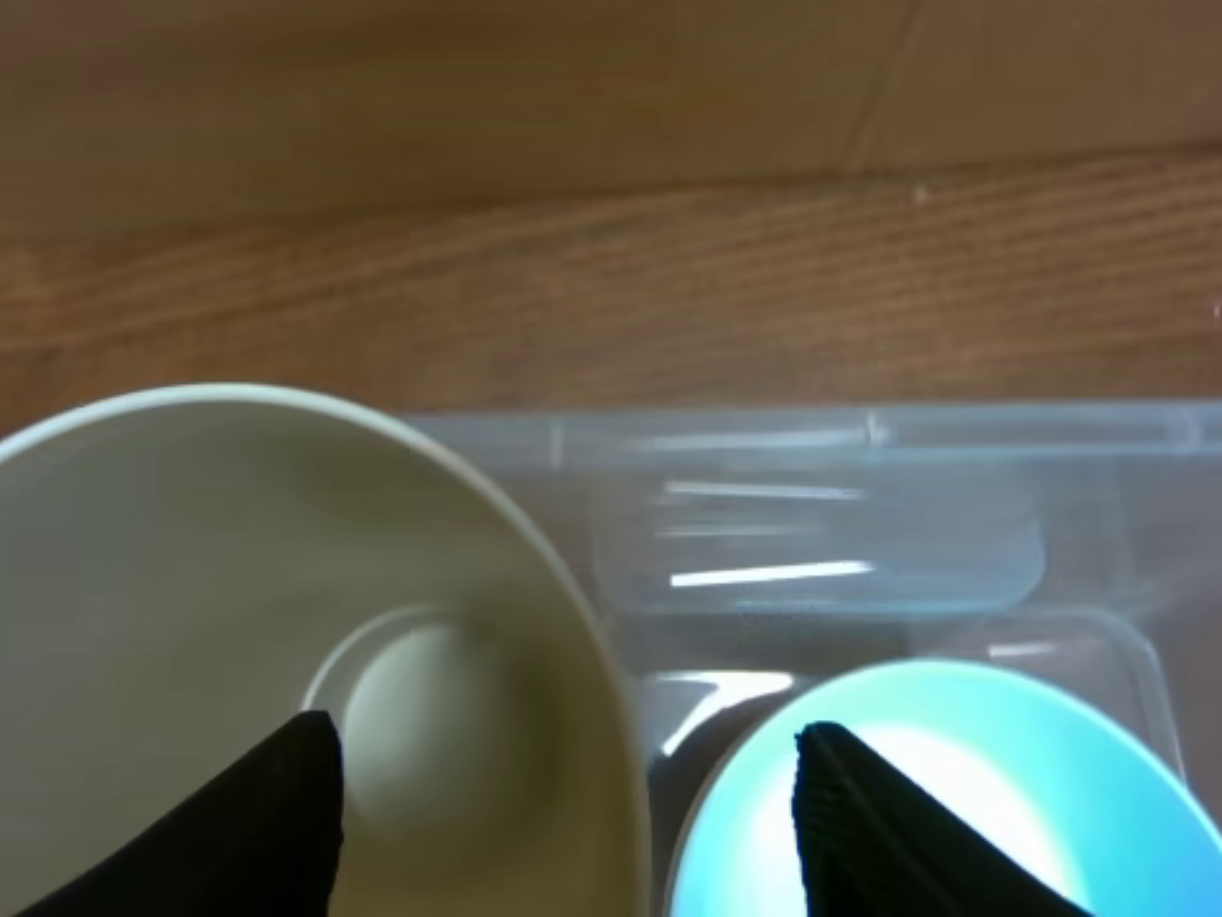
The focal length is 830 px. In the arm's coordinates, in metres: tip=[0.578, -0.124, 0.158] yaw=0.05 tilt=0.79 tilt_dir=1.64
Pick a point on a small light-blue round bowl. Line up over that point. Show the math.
Small light-blue round bowl: pixel (1045, 775)
Where the gripper would land: (581, 752)
Offset right in the image ≈ 0.110 m
Offset up in the image ≈ -0.005 m
Image right, in the arm's axes = (cos(yaw), sin(yaw)) = (cos(0.05), sin(0.05)) = (0.999, 0.050)
Image up, in the arm's axes = (-sin(yaw), cos(yaw)) = (-0.050, 0.999)
Move = offset right × image right + offset up × image up = 0.110 × (0.999, 0.050) + (-0.005) × (-0.050, 0.999) = (0.110, 0.001) m
Target = tip + move = (0.578, -0.124) + (0.110, 0.001) = (0.688, -0.123) m
Length of the move = √(0.110² + 0.001²) = 0.110 m
Already lined up (within 0.02 m)? 0.110 ≥ 0.02, so no
